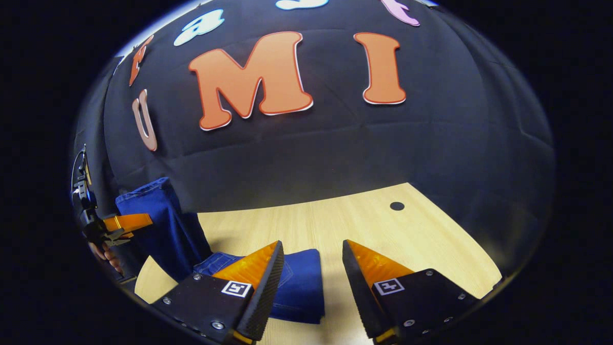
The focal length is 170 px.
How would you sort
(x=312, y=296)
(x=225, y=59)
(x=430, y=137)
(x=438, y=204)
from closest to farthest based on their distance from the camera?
(x=312, y=296) < (x=225, y=59) < (x=430, y=137) < (x=438, y=204)

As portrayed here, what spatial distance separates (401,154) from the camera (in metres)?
0.518

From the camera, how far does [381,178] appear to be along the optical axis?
1.875 feet

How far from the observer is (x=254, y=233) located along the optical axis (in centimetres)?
46.5

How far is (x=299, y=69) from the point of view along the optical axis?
1.183ft

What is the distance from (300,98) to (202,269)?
560mm

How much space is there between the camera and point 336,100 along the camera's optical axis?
0.411m

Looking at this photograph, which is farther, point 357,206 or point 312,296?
point 357,206

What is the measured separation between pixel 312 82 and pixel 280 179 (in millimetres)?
352

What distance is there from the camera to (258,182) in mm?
540

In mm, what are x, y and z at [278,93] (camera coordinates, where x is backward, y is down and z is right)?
(-393, -241, -76)

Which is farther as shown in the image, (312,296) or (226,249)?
(226,249)

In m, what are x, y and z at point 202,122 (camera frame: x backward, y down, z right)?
(-0.412, -0.175, -0.320)

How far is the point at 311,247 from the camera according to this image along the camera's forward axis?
1.263 ft

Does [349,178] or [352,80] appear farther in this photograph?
[349,178]

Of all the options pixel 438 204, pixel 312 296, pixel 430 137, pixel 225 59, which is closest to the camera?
pixel 312 296

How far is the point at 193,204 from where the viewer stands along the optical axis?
22.72 inches

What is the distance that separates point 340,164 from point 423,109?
374mm

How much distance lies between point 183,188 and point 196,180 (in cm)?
10.2

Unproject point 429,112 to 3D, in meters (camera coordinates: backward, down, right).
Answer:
(-0.425, -0.242, 0.435)

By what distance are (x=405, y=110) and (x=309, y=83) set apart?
0.318 meters

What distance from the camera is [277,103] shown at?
1.339ft

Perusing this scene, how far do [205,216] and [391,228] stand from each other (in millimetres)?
695
